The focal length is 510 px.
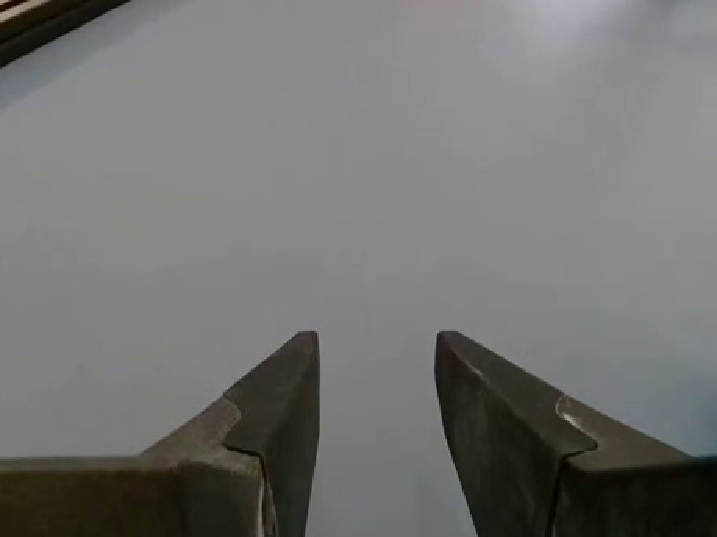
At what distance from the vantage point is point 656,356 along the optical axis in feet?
0.65

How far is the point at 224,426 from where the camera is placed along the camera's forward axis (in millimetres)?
65

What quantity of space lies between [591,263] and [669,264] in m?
0.04

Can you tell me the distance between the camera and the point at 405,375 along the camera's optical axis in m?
0.17

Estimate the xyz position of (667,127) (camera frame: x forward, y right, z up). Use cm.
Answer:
(32.3, 19.2, 8.8)

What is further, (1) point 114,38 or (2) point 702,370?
(1) point 114,38

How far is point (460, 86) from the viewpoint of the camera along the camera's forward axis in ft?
1.02

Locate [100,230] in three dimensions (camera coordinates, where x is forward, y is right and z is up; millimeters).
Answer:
(188, -99, 15)

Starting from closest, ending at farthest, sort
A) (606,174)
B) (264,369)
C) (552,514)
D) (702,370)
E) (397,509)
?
(552,514) < (264,369) < (397,509) < (702,370) < (606,174)

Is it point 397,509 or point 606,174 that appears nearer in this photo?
point 397,509

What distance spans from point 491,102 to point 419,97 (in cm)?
4.6

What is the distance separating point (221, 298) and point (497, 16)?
0.34 metres

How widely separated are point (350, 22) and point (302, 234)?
0.21 meters

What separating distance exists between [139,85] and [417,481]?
23.2cm

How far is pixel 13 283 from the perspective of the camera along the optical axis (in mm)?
166

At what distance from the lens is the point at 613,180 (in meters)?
0.27

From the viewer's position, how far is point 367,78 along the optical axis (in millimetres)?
299

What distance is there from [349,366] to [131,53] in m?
0.22

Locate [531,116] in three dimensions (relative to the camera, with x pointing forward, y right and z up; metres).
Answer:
(0.304, 0.102, 0.090)

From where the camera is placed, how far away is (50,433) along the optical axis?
0.448 ft

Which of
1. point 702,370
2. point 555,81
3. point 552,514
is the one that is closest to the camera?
point 552,514

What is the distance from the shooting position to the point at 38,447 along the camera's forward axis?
133 mm
